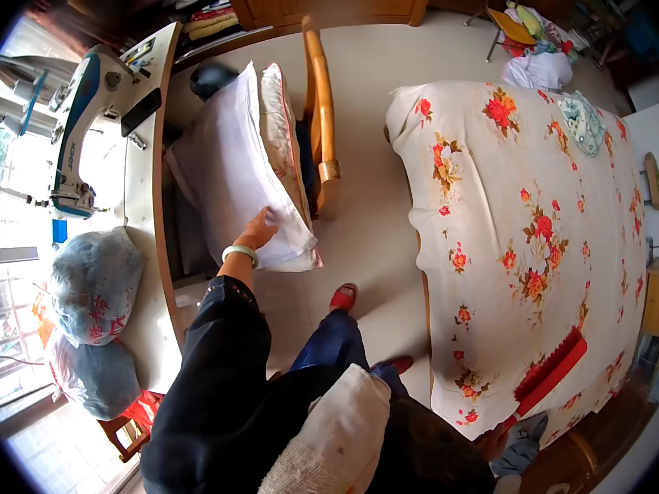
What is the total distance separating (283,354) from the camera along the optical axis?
3.971 feet

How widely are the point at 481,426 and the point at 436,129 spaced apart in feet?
3.919

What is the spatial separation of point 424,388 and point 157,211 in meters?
1.417

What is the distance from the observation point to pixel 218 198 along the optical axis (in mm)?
692

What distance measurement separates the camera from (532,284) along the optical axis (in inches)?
27.25

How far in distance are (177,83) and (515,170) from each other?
1.807 meters

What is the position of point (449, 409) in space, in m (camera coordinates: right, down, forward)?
(0.510, 0.708, 0.833)

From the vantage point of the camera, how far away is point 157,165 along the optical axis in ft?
1.636

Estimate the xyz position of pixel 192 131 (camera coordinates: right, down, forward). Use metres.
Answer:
(-0.463, -0.385, 0.694)

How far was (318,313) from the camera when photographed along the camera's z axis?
1.232 m

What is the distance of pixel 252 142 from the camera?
0.619 meters

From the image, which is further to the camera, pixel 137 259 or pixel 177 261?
pixel 177 261

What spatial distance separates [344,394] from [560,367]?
598 millimetres

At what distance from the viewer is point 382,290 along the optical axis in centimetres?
118.5

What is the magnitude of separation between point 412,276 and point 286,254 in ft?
2.456

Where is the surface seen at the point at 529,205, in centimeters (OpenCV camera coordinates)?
(71.0, -14.2, 68.2)

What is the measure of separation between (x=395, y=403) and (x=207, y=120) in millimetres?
852

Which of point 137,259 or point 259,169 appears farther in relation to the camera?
point 259,169

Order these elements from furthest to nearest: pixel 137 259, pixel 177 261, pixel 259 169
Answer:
pixel 177 261, pixel 259 169, pixel 137 259

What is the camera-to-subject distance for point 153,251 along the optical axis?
1.603ft

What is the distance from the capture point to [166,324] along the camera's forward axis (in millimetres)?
502

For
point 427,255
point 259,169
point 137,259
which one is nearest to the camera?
point 137,259

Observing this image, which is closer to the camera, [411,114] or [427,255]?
[411,114]
